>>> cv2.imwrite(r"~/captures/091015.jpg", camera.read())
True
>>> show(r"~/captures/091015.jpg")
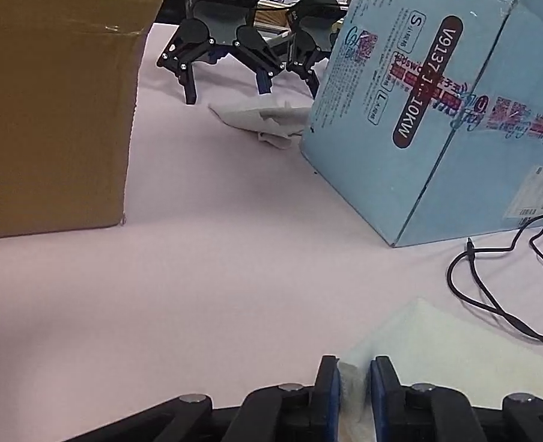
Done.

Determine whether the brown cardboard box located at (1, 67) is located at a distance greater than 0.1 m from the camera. yes
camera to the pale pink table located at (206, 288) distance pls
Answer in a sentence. The depth is 0.290 m.
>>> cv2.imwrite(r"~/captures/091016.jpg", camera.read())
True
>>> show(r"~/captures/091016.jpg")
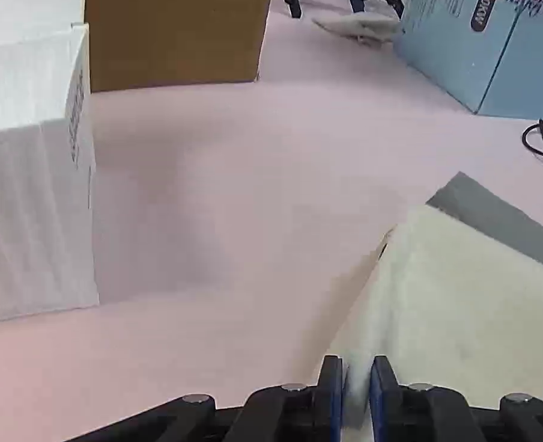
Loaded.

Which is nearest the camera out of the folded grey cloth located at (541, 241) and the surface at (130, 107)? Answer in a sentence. The folded grey cloth located at (541, 241) is closer.
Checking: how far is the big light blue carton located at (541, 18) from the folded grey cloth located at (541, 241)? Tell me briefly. 0.254 m or so.
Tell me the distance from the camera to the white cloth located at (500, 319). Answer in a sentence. It's roughly 0.173 m from the lens.
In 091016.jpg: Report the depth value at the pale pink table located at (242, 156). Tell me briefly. About 0.300 m.
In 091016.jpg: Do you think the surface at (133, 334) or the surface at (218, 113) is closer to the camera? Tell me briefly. Closer: the surface at (133, 334)
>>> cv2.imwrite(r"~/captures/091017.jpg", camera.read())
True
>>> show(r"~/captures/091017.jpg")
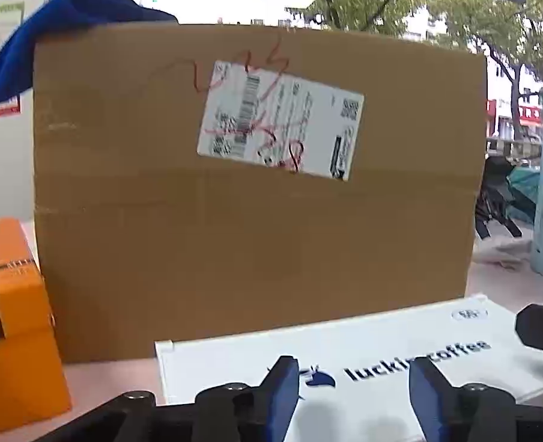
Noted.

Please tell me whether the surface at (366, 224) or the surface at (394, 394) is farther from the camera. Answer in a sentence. I'd go with the surface at (366, 224).
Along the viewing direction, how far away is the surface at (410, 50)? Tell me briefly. 0.372 m.
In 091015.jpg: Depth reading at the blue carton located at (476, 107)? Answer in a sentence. I'd estimate 0.316 m.
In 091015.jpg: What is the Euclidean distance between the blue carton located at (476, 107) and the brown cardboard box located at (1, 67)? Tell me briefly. About 0.325 m.
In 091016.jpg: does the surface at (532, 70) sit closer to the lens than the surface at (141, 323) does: no
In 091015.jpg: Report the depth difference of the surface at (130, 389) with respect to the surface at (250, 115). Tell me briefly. Close to -0.293 m.
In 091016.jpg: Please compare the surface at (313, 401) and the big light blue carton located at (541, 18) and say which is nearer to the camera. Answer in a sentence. It's the surface at (313, 401).
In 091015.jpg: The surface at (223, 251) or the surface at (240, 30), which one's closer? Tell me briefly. Should be the surface at (223, 251).
